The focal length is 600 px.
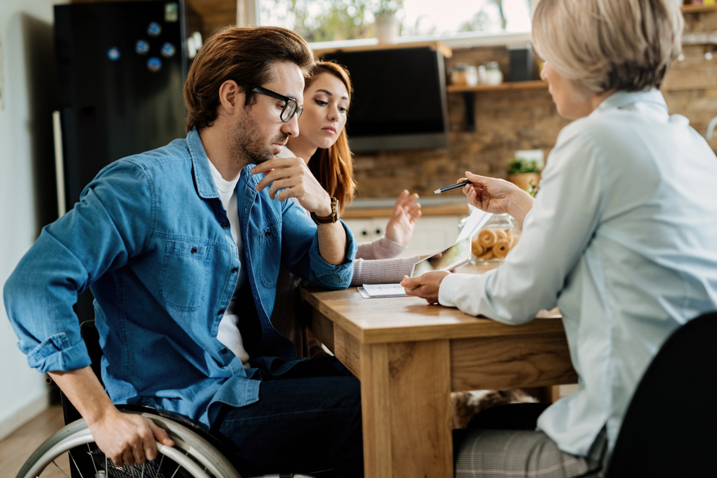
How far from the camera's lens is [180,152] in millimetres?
1328

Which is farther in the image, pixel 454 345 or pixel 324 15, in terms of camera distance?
pixel 324 15

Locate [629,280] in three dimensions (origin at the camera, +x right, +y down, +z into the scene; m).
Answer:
(0.39, 0.06, 0.87)

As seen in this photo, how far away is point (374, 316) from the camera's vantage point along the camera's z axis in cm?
113

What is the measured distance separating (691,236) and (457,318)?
388 millimetres

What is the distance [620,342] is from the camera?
867 millimetres

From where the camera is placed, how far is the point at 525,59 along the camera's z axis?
12.8ft

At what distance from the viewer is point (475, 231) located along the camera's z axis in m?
1.47

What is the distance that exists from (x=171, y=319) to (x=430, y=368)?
56cm

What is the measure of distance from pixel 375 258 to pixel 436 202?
201 centimetres

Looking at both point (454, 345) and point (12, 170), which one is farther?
point (12, 170)

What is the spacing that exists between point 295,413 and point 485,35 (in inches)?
138

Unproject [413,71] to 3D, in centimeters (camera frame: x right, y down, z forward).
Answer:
(36, -109, 391)

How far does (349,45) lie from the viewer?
4.18m

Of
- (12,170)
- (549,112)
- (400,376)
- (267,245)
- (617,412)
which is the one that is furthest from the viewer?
(549,112)

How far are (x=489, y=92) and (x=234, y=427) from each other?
3424mm

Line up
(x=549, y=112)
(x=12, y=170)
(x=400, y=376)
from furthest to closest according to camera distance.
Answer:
1. (x=549, y=112)
2. (x=12, y=170)
3. (x=400, y=376)

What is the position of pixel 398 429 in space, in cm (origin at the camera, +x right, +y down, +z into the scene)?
(7, 33, 103)

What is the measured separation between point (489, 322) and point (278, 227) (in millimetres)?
678

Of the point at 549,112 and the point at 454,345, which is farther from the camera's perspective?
the point at 549,112

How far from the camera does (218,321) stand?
130 centimetres

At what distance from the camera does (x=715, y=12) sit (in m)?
3.79

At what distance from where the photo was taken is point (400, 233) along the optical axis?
2227 mm
